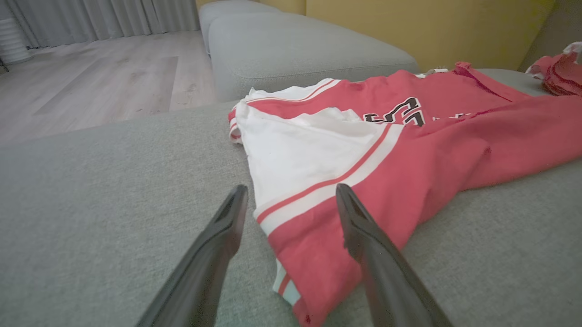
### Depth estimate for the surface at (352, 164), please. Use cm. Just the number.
15.5

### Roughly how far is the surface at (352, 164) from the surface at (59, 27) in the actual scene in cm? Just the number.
372.9

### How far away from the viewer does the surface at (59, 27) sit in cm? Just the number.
226.4

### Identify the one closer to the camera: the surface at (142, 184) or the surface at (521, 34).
surface at (142, 184)

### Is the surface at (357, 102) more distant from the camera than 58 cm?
no

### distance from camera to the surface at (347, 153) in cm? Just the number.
16.3

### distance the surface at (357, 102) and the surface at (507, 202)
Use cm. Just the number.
16.8

